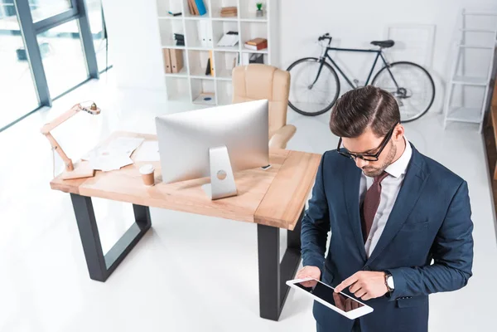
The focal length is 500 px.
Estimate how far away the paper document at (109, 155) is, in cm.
314.5
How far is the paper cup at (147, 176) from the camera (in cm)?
280.7
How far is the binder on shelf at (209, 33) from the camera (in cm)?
554.5
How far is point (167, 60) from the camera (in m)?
5.883
